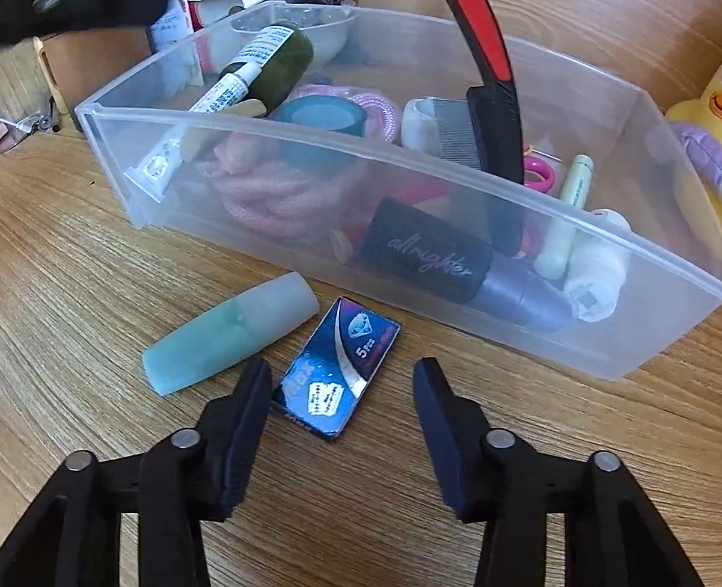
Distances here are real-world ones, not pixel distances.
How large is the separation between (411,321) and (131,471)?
113 millimetres

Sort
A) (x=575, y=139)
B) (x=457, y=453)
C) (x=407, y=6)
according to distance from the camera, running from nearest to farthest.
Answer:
1. (x=457, y=453)
2. (x=575, y=139)
3. (x=407, y=6)

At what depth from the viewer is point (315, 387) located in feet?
0.416

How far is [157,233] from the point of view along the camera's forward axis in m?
0.171

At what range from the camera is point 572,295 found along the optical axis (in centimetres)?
10.3

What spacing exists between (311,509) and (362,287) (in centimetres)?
8.5

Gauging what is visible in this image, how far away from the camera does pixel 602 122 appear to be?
0.177m

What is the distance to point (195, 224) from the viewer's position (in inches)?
6.20

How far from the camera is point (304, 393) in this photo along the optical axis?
12.6 centimetres

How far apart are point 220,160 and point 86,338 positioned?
10.5 centimetres

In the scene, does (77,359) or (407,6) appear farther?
(407,6)

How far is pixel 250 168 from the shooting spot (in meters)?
0.110

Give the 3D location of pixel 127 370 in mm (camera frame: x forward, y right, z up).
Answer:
(129, -95, -33)

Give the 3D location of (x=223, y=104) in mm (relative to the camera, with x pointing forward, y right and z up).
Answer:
(154, -66, 91)

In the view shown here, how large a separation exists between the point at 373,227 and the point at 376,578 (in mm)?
114

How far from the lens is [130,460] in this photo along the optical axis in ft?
0.226

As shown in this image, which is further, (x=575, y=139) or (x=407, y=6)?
(x=407, y=6)
